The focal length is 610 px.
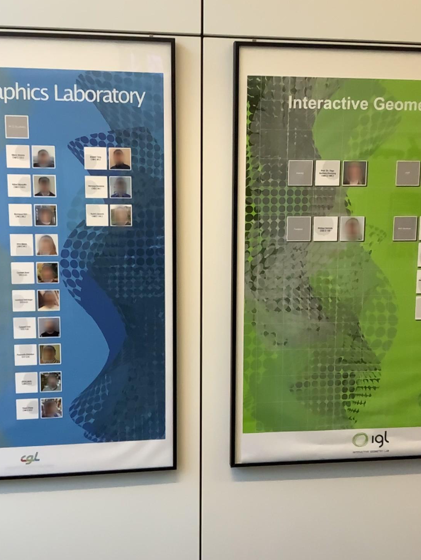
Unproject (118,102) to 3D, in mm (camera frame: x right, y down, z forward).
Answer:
(-263, -509, 1746)

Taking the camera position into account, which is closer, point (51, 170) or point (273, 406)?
point (51, 170)

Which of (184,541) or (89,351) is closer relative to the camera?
(89,351)

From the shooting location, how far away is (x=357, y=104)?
72.2 inches

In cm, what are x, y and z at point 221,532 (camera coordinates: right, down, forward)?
(4, 82, 200)

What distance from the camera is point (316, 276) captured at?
74.5 inches

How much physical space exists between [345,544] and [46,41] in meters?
1.84

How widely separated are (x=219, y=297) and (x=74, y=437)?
0.61 m

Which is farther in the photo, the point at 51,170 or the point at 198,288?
the point at 198,288

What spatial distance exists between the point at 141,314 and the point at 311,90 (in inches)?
32.9

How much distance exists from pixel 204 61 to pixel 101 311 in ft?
2.61

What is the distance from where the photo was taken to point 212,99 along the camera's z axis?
5.91 feet

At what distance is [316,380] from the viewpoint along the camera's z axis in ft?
6.36

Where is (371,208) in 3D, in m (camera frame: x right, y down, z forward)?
(0.50, -0.22, 1.88)

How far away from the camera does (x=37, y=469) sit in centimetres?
188

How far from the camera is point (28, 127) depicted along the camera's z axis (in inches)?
68.0

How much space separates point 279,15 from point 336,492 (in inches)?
59.6

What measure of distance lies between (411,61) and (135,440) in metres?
1.43

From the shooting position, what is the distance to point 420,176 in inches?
74.3

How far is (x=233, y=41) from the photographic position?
178cm

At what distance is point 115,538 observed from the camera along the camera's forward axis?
6.43 ft
